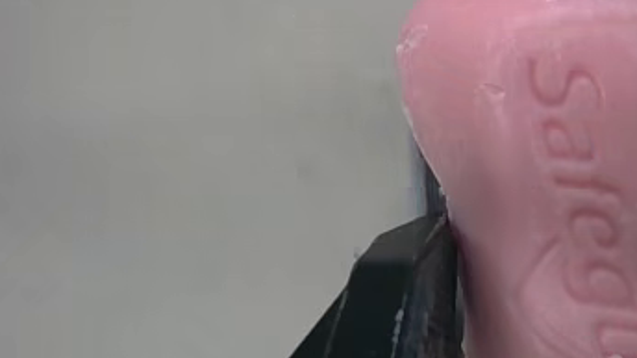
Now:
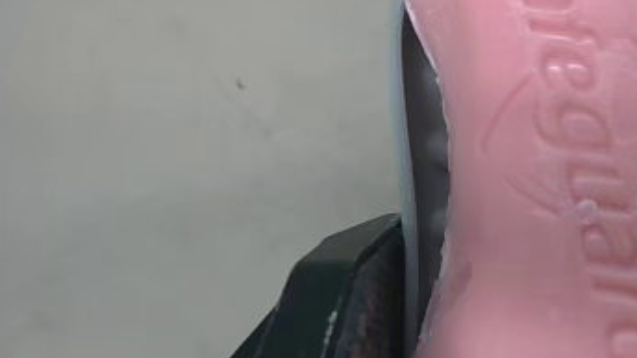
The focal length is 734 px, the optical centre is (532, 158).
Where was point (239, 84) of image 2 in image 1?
hidden
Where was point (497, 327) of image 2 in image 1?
moved
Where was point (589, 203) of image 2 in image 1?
moved
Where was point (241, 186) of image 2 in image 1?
out of view
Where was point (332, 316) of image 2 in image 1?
on the gripper
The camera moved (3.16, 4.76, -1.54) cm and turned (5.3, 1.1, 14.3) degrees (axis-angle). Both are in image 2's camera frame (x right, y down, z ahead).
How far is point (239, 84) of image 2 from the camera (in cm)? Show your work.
In image 1: hidden, so can't triangulate
Depth ≈ 12.6 cm
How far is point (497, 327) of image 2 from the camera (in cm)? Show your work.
In image 1: it moved, so can't triangulate
Depth ≈ 7.4 cm
